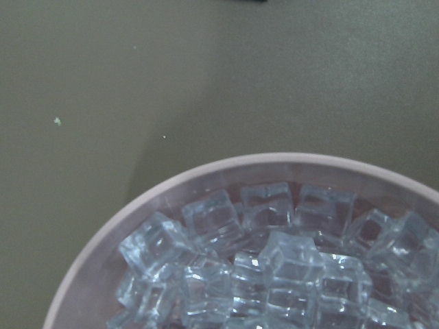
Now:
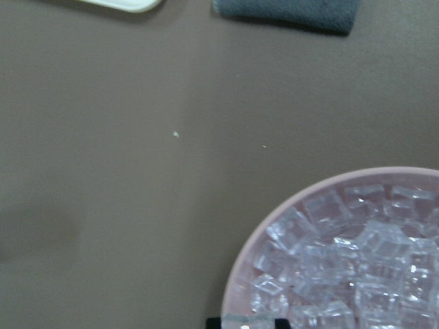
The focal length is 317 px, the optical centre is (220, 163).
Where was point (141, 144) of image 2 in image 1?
[15, 133]
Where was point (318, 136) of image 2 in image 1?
[230, 125]
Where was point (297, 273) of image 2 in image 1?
[177, 307]
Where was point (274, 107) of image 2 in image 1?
[177, 88]
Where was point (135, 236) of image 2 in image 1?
[4, 251]
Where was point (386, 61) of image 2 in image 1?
[313, 30]
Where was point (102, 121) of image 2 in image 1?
out of view
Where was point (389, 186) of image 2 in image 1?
[298, 186]
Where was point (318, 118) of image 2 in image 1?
[230, 102]
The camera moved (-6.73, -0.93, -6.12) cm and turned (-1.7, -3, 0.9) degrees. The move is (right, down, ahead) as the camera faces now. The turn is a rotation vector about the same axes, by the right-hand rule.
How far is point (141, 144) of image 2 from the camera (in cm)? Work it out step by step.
In image 1: (15, 133)
Lens distortion: small
With the camera's turn undone = (15, 133) rotated by (1.7, 3, -0.9) degrees = (37, 128)
Disparity in x = 37 - 141 = -104 px
Pixels from centre = 37 - 220 = -183 px
Depth = (focal length * move right - pixels from centre * move ahead) / disparity = (317 * (-6.73) - (-183) * (-6.12)) / (-104) = (-2133.41 - 1119.96) / (-104) = -3253.37 / (-104) = 31.3 cm
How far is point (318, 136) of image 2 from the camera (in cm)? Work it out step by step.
In image 1: (230, 125)
Lens distortion: small
With the camera's turn undone = (230, 125) rotated by (1.7, 3, -0.9) degrees = (246, 115)
Disparity in x = 246 - 318 = -72 px
Pixels from centre = 246 - 220 = 26 px
Depth = (focal length * move right - pixels from centre * move ahead) / disparity = (317 * (-6.73) - 26 * (-6.12)) / (-72) = (-2133.41 - (-159.12)) / (-72) = -1974.29 / (-72) = 27.4 cm
